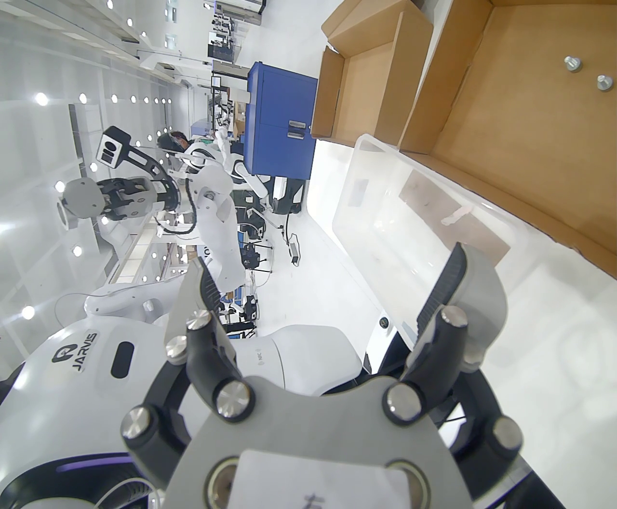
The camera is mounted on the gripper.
Operator: Distance, pixel <272, 20> to the tray located at <366, 192>? In inches, please. Roughly is fine.
Robot: 204 inches
Operator: So how far away from us is the tray located at <366, 192> in this picture? In inches, please. Roughly is fine.
Robot: 18 inches
Operator: Tell me the distance from the viewpoint to pixel <462, 167>. In inches, please. Roughly is fine.
Robot: 13 inches
Operator: Relative to the camera, is pixel <266, 227> nearer than pixel <364, 28>? (yes/no)
Robot: No
Operator: distance from pixel <364, 28> to pixel <499, 222>? In inches, please. Roughly is fine.
Robot: 18 inches
Operator: Not the pixel distance, the real one: how far is pixel <462, 167> from pixel <266, 227>? In inches, please. Roughly is fine.
Robot: 141 inches
